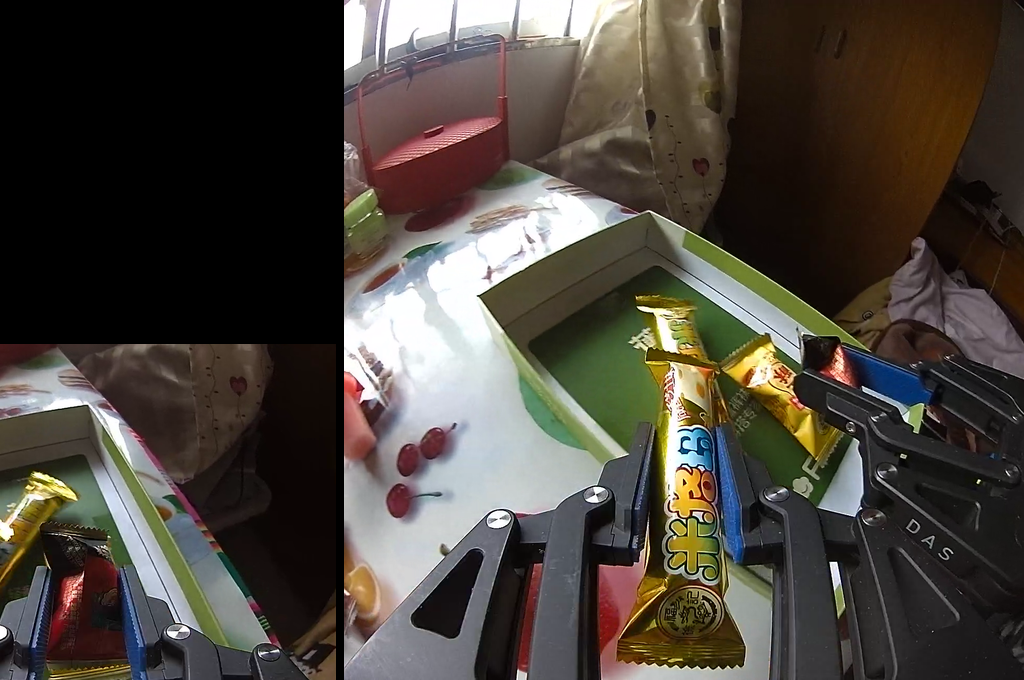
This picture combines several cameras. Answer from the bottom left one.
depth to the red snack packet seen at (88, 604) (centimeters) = 10.0
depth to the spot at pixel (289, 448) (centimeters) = 82.1
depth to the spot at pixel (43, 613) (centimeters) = 8.4
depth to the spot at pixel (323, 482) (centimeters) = 75.0
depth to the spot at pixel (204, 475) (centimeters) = 63.4
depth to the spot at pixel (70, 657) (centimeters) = 9.1
